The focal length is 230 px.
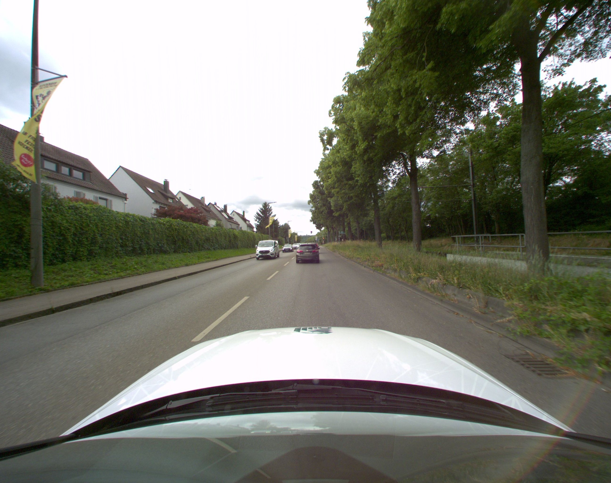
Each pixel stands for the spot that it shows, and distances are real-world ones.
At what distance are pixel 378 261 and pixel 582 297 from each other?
9.08 meters

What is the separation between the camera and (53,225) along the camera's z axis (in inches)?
403

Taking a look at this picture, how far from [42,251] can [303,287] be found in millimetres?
11499

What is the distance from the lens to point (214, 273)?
1288 centimetres

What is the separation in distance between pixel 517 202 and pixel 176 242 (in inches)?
1294

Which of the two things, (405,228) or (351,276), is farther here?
(405,228)

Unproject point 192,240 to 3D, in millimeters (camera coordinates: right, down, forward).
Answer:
(-11443, 7, 22356)

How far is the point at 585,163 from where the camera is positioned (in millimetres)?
15584

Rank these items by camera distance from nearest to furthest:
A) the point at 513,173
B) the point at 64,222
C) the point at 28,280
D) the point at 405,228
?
the point at 28,280
the point at 64,222
the point at 513,173
the point at 405,228

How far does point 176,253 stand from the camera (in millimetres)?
19764

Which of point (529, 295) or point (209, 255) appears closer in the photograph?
point (529, 295)

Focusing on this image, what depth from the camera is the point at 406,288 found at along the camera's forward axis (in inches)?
292

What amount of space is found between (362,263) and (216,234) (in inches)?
793

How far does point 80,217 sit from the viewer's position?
11.5 m

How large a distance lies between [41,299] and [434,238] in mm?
44219

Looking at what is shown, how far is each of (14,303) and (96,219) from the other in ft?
23.3

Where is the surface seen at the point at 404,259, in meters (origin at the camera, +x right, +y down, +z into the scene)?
(3.97, 0.80, 9.62)

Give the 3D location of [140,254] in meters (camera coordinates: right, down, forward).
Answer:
(-11.81, 0.97, 15.92)

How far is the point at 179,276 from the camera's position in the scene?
11.8 meters

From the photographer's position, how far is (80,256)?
11410mm

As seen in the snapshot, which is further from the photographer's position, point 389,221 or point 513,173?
point 389,221

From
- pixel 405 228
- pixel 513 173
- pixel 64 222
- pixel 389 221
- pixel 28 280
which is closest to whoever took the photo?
pixel 28 280

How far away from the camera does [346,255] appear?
22.1 meters
